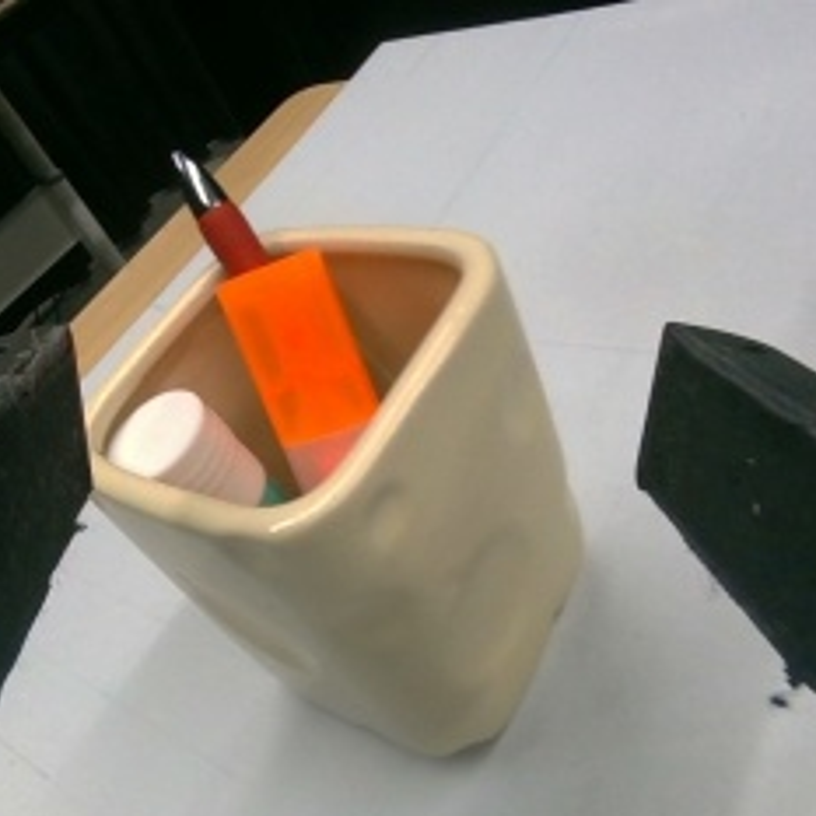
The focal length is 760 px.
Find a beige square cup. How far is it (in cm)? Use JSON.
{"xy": [390, 583], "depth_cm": 13.6}
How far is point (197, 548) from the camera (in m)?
0.138
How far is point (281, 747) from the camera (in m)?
0.215
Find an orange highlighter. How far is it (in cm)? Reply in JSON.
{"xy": [278, 292], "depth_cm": 16.4}
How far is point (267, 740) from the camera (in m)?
0.218
